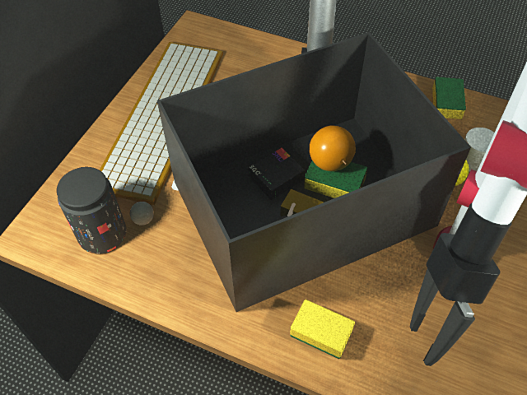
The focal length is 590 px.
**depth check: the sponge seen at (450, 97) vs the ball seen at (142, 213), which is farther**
The sponge is farther.

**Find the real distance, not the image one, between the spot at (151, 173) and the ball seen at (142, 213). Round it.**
Somewhere around 11 centimetres.

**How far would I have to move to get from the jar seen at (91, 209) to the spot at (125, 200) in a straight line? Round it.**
Looks like 17 centimetres.

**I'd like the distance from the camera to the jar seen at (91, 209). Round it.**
I'd say 95 centimetres.

